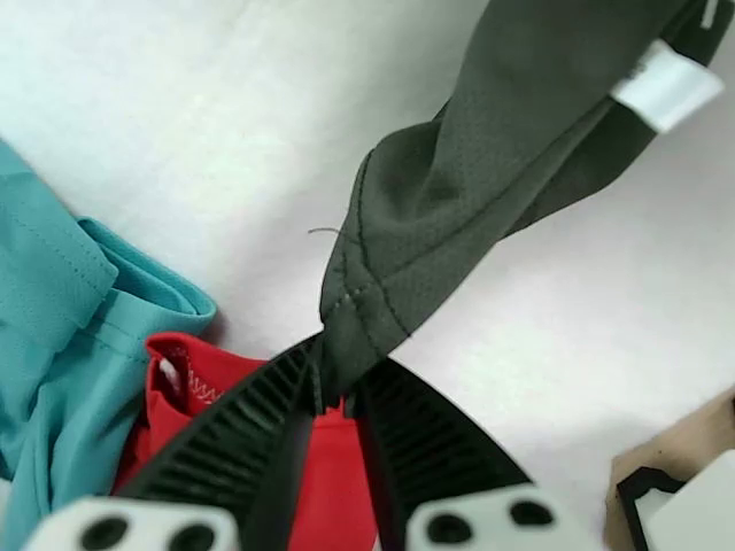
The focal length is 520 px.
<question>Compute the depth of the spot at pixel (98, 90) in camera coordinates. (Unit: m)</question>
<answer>Approximately 0.166 meters</answer>
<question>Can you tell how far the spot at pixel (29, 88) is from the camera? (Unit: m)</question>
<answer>Approximately 0.167 meters</answer>
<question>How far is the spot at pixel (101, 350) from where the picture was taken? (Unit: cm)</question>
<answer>Approximately 17.4 centimeters</answer>
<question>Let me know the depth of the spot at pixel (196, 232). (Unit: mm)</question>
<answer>Approximately 182 millimeters</answer>
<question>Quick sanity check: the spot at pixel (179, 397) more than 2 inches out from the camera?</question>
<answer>Yes</answer>
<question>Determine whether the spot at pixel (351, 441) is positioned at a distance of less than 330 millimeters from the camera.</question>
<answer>Yes</answer>
